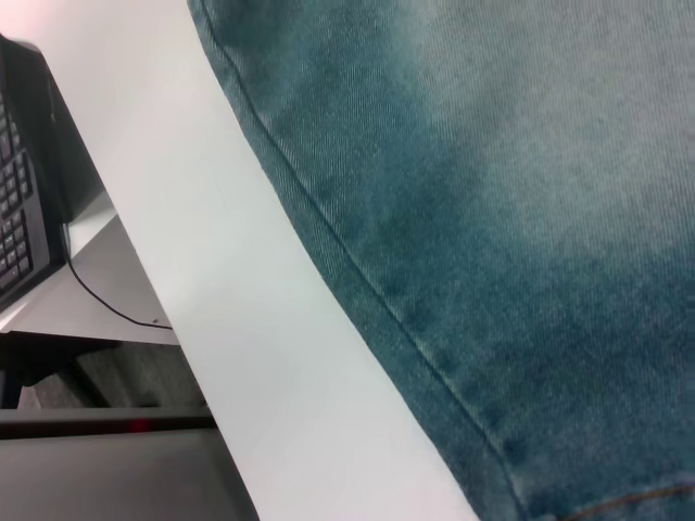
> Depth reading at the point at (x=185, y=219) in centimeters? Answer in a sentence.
Its depth is about 35.3 centimetres.
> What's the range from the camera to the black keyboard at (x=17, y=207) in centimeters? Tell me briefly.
Approximately 87.3 centimetres.
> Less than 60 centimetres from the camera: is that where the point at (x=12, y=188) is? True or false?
False
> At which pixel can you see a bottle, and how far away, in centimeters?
I don't see the bottle anywhere in the frame.
